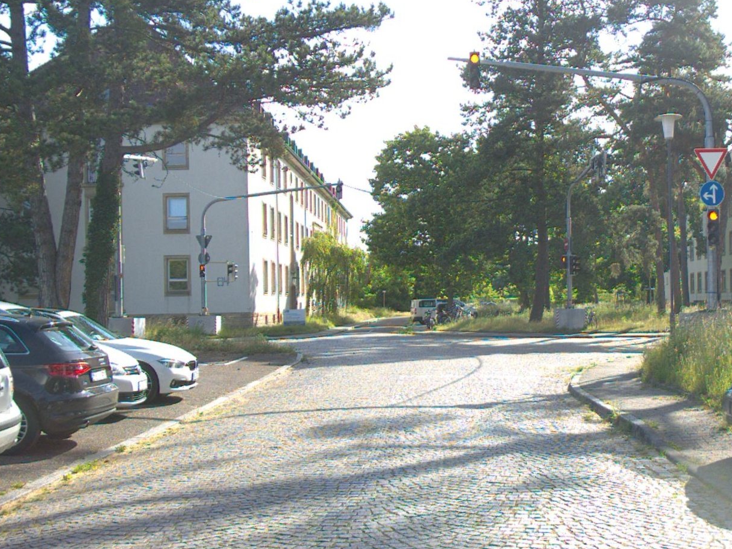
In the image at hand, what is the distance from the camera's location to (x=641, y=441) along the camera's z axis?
1085cm

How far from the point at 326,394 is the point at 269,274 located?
47300 mm

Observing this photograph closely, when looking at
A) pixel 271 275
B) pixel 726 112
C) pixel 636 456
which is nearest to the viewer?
pixel 636 456

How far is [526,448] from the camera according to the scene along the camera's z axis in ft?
33.8

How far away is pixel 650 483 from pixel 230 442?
5166 millimetres

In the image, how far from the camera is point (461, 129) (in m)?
53.3

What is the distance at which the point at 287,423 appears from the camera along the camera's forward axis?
12987mm

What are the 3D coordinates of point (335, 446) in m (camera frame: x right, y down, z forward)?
(-0.33, 1.80, 10.71)

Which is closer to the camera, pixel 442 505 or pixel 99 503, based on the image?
pixel 442 505

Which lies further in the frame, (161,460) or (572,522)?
(161,460)

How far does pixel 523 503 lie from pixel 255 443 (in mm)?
4581

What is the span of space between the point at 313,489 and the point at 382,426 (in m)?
4.23

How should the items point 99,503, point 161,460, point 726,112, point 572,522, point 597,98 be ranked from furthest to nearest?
point 597,98 > point 726,112 > point 161,460 > point 99,503 > point 572,522

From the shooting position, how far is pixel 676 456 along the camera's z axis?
9592mm

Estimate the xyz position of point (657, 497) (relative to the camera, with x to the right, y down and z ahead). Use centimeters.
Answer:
(234, 170, 757)

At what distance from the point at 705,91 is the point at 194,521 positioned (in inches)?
1668

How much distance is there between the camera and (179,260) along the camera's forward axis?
57.8 metres

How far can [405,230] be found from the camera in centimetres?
6653

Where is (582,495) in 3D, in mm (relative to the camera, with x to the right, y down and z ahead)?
(1738, 1695, 7643)

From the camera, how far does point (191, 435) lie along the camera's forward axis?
41.4 ft

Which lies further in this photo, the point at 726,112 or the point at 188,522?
the point at 726,112

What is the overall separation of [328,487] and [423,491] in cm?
86

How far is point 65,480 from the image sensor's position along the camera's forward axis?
9669mm
